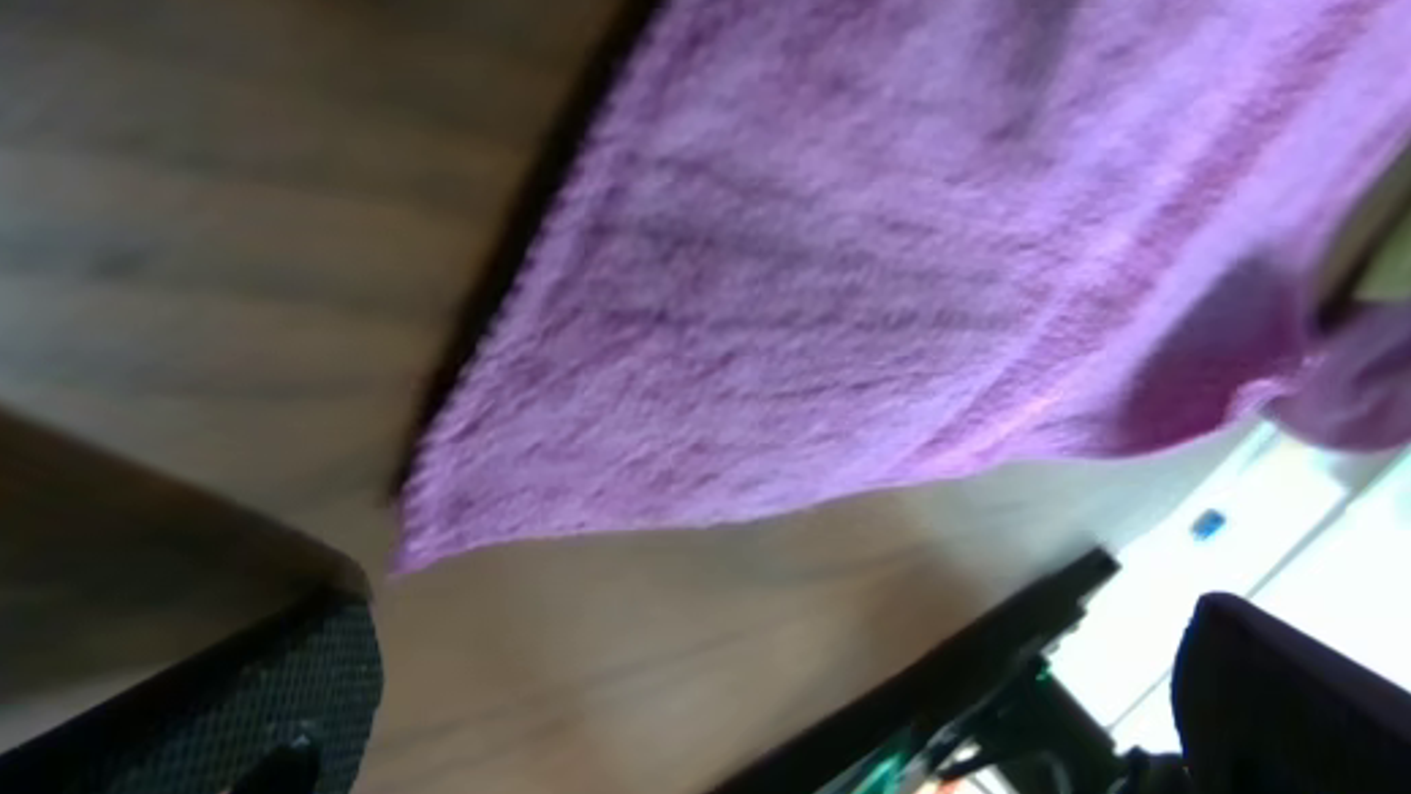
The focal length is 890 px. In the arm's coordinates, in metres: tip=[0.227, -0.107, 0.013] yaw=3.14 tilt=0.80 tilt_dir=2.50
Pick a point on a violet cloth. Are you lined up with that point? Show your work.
Violet cloth: at (1039, 66)
Spot straight below the gripper: (618, 465)
Error right in the picture: about 0.066 m
Error up in the picture: about 0.029 m
Picture right, in the arm's axes = (cos(yaw), sin(yaw)) = (cos(3.14), sin(3.14)) = (-1.000, 0.002)
Picture up, in the arm's axes = (-sin(yaw), cos(yaw)) = (-0.002, -1.000)
Move = error right * picture right + error up * picture up = 0.066 * (-1.000, 0.002) + 0.029 * (-0.002, -1.000) = (-0.066, -0.029) m
New position = tip + move = (0.227, -0.107) + (-0.066, -0.029) = (0.161, -0.136) m
Length of the move = sqrt((-0.066)^2 + (-0.029)^2) = 0.072 m
Lined up (within 0.02 m)? 0.072 >= 0.02, so no
